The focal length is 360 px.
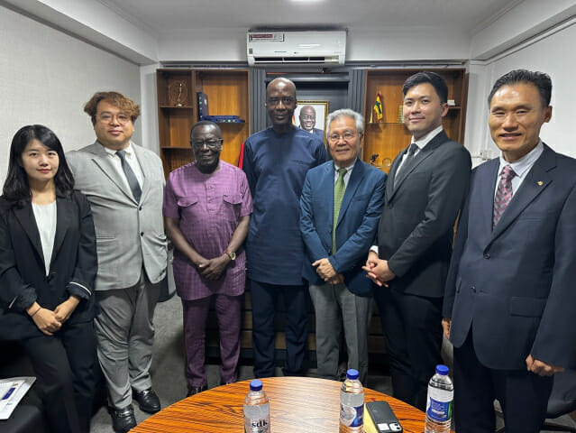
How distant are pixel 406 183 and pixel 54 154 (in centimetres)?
160

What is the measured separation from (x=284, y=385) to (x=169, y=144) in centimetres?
415

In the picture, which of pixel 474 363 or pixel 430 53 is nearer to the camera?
pixel 474 363

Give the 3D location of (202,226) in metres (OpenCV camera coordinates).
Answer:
(-0.47, 0.06, 1.98)

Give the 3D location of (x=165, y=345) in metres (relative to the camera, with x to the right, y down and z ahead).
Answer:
(-0.94, 0.98, 2.76)

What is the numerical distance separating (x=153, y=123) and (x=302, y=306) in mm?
3641

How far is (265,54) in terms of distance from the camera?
421 cm

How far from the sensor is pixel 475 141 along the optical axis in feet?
14.8

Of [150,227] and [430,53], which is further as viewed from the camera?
[430,53]

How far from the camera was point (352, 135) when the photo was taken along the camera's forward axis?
1.88 meters

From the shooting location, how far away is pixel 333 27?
4199 mm

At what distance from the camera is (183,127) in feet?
15.8

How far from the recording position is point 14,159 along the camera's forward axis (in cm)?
158

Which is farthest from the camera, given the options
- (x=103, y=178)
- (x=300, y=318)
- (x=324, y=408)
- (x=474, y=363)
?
(x=300, y=318)

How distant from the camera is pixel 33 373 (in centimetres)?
170

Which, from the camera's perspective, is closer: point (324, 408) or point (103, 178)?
point (324, 408)

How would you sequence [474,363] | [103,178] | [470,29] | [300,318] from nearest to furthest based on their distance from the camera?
[474,363] → [103,178] → [300,318] → [470,29]

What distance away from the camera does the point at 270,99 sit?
2.07 m

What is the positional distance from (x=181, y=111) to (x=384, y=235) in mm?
3822

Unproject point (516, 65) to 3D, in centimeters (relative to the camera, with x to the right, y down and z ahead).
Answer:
(232, -154, 367)

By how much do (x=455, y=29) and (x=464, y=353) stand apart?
160 inches

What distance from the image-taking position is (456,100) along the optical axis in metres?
4.39

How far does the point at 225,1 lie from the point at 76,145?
77.1 inches
